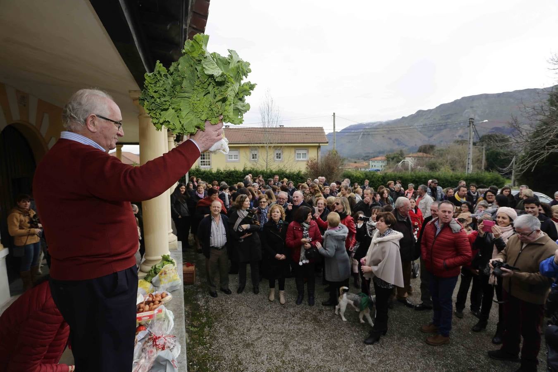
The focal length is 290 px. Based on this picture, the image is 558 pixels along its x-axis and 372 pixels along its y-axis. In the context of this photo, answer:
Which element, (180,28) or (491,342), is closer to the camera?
(180,28)

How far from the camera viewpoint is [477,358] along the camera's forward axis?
13.3 feet

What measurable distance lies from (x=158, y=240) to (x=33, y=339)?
2875 mm

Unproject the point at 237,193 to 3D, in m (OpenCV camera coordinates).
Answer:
(-1.21, 0.21, 8.66)

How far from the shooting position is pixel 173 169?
4.36 ft

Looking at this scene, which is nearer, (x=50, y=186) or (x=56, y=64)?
(x=50, y=186)

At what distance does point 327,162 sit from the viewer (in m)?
24.3

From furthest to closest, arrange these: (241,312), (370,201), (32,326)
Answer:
(370,201) > (241,312) > (32,326)

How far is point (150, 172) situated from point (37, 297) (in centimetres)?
151

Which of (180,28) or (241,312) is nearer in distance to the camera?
(180,28)

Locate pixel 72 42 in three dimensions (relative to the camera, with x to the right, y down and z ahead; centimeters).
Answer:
(-183, -127, 261)

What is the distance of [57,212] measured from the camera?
1382mm

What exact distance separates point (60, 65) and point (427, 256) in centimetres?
547

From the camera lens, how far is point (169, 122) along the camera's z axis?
1.61 m

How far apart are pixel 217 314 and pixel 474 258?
443 cm

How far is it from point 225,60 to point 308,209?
4.13m

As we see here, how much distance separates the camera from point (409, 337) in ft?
14.9

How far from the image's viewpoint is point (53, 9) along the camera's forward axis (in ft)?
6.63

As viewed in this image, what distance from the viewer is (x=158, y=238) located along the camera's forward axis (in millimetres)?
4832

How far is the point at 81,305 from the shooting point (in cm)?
145

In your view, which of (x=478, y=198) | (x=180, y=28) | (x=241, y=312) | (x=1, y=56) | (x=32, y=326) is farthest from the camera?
(x=478, y=198)

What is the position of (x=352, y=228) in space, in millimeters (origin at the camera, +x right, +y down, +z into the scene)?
(1457, 850, 5852)

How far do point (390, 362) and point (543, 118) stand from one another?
540 inches
